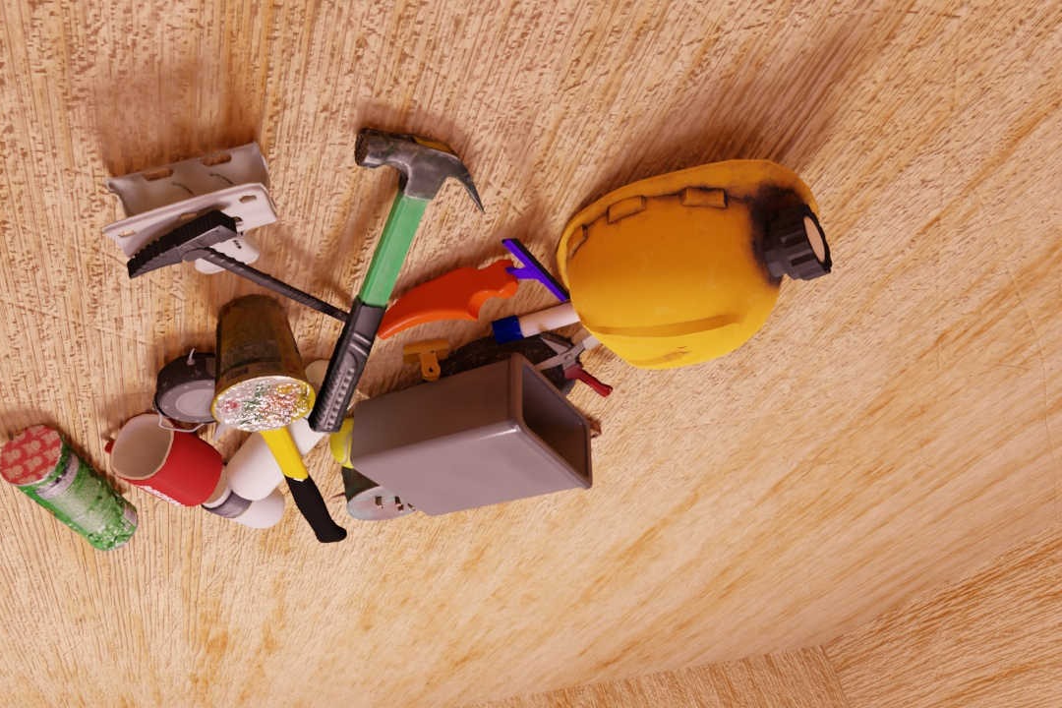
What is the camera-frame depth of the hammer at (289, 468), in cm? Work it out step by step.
Edges: (222, 393), (345, 538)
Actual size across the view: about 21.9 cm
Size in the image = sqrt((345 - 222)^2 + (538 - 393)^2) = 190 px
Focal length: about 900 px
Depth = focal length * actual size / size in the image = 900 * 21.9 / 190 = 103.7 cm
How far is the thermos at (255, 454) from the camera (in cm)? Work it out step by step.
Edges: (328, 363), (228, 485)
Actual size across the view: about 18.5 cm
Size in the image = sqrt((328 - 228)^2 + (485 - 363)^2) = 158 px
Depth = focal length * actual size / size in the image = 900 * 18.5 / 158 = 105.4 cm
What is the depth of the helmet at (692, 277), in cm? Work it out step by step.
Edges: (570, 299), (822, 230)
Actual size across the view: about 24.8 cm
Size in the image = sqrt((822 - 570)^2 + (299 - 230)^2) = 261 px
Depth = focal length * actual size / size in the image = 900 * 24.8 / 261 = 85.5 cm
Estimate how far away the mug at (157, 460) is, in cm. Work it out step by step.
Edges: (115, 438), (220, 493)
Actual size across the view: about 13.6 cm
Size in the image = sqrt((220 - 115)^2 + (493 - 438)^2) = 119 px
Depth = focal length * actual size / size in the image = 900 * 13.6 / 119 = 102.9 cm
